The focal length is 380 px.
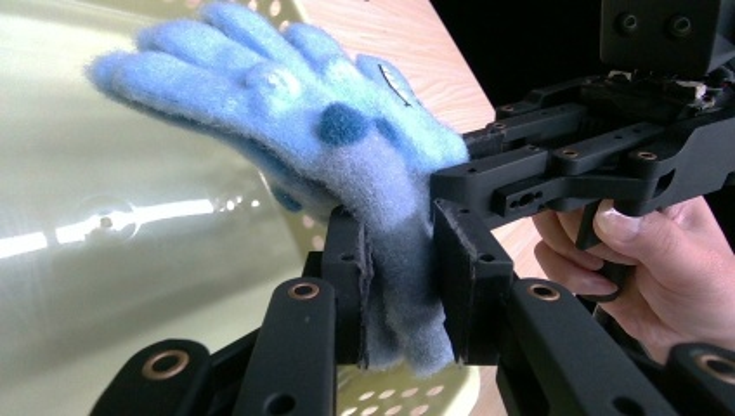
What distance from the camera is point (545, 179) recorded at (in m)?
0.126

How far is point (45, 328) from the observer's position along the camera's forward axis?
14.8cm

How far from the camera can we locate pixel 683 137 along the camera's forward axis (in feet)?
0.406

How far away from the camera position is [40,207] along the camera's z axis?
16.3 cm

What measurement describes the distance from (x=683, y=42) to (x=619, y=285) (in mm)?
115

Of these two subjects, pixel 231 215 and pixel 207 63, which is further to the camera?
pixel 231 215

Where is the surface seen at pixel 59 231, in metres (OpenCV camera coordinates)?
(-0.135, 0.010, 0.164)

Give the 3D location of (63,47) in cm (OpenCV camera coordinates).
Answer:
(-16.1, -8.5, 19.8)

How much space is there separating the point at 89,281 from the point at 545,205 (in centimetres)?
19.0

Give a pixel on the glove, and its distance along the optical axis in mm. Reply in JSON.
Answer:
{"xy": [286, 96], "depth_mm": 90}

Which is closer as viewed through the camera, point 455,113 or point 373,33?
point 373,33

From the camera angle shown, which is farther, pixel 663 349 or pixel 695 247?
pixel 663 349

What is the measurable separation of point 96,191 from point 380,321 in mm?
162

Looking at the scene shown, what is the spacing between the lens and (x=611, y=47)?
166 mm

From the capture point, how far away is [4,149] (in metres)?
0.163

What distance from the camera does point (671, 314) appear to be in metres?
0.174

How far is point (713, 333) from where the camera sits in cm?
17.3

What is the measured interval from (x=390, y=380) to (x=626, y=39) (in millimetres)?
197
